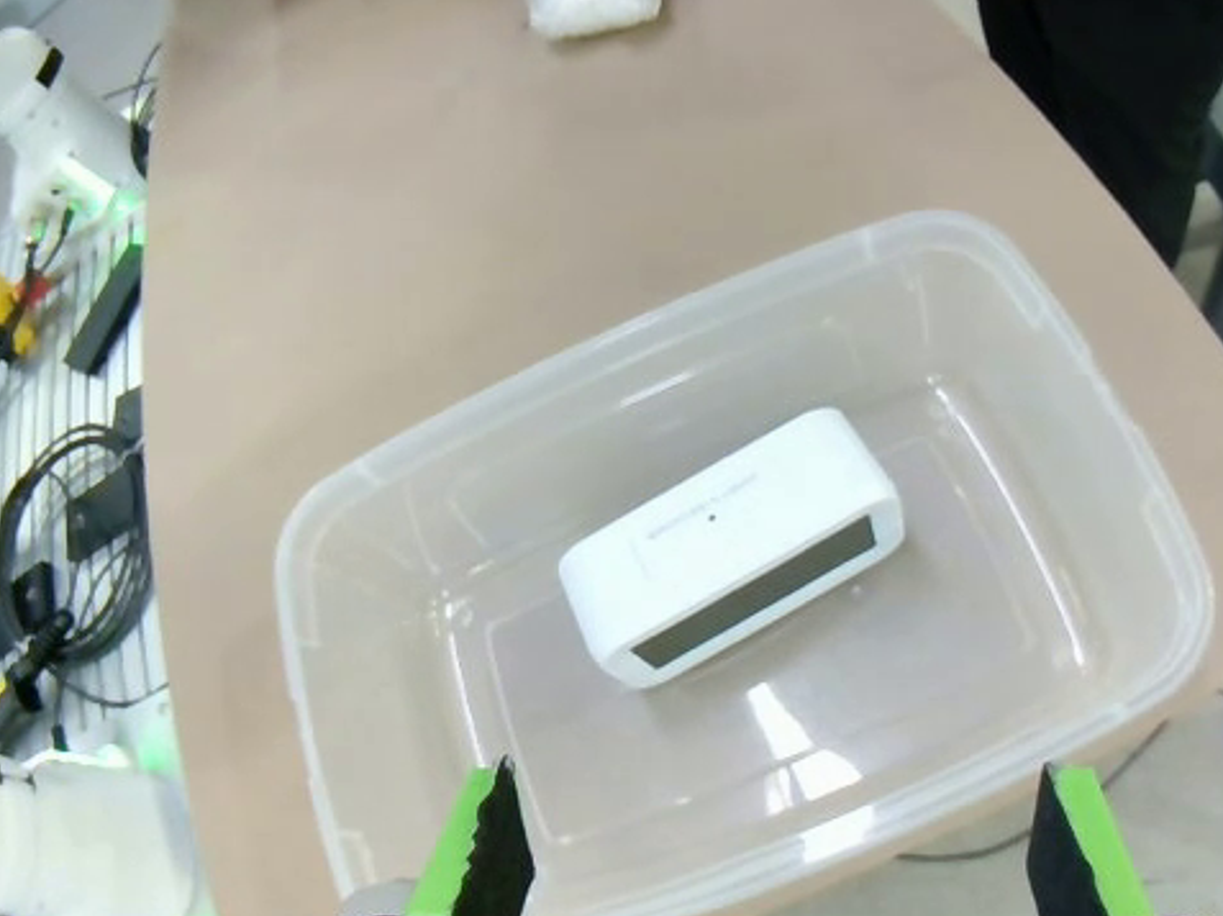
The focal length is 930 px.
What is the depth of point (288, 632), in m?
0.34
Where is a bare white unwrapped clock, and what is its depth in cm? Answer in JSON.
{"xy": [729, 545], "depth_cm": 35.2}
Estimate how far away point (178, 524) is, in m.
0.51
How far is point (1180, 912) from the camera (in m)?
1.08
